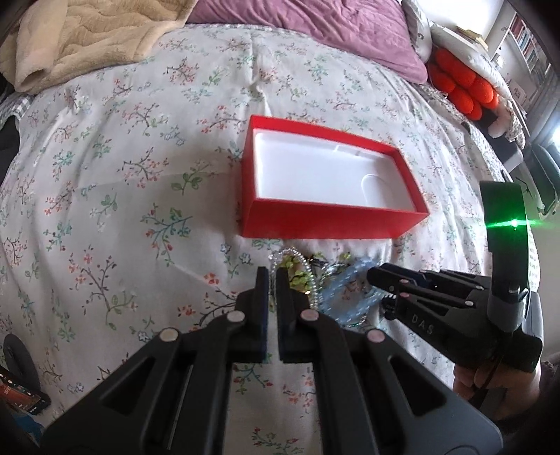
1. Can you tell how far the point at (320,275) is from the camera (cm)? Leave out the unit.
18.4
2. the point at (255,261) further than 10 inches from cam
No.
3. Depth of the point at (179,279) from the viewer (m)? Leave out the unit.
0.151
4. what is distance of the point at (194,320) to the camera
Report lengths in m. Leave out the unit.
0.141
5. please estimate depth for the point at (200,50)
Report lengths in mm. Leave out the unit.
267
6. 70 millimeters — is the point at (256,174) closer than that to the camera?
No.
